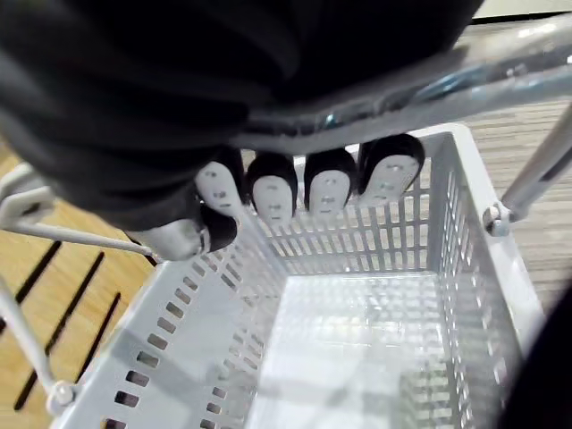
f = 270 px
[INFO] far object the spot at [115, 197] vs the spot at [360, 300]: The spot at [360, 300].
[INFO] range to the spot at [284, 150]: 8.0 cm.
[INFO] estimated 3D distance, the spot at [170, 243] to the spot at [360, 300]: 32.1 cm.
